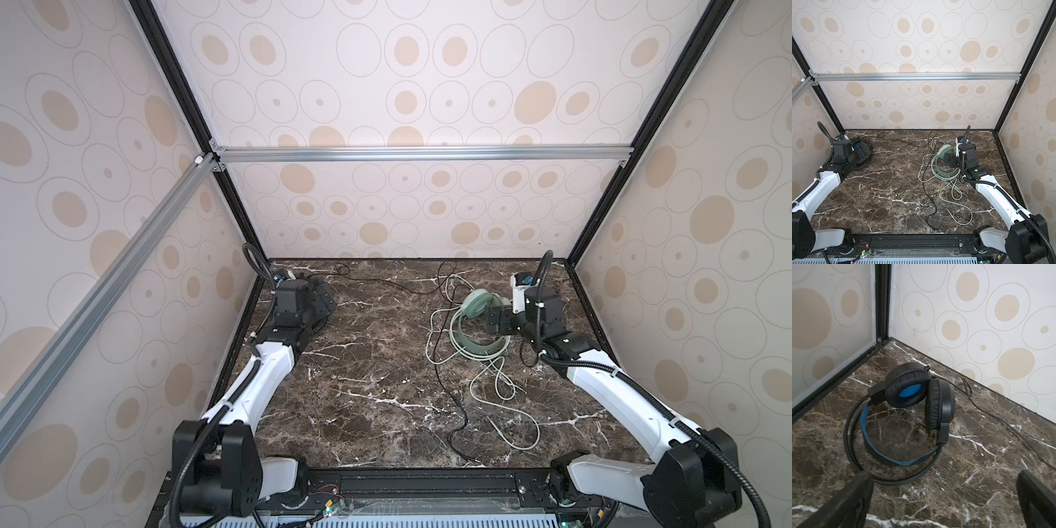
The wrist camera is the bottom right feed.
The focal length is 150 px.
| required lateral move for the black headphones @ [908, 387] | left |
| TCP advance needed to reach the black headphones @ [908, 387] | 22.7 centimetres |
